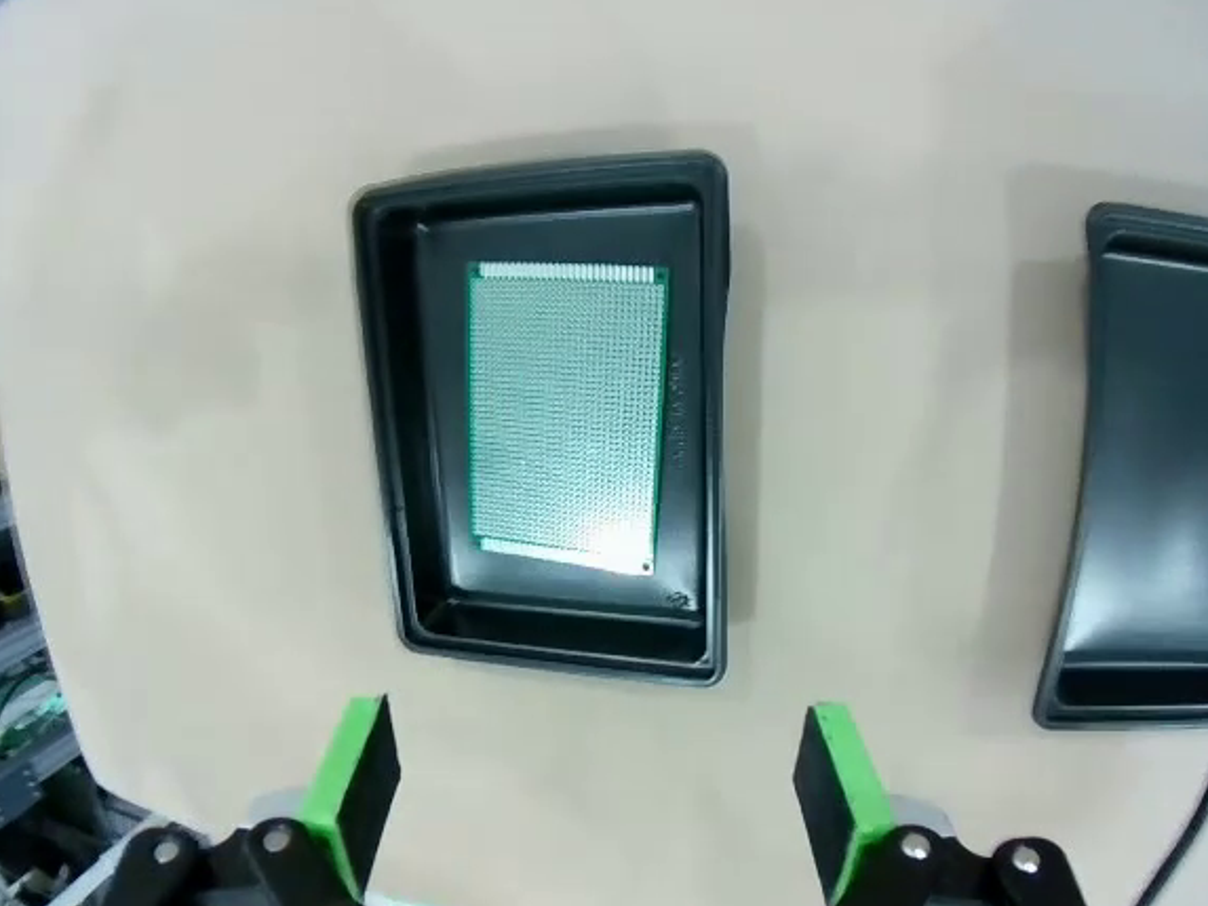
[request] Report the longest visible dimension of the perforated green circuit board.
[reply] 12.0 cm
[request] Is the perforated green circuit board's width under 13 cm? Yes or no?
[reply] Yes
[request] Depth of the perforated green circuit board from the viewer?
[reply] 29.2 cm
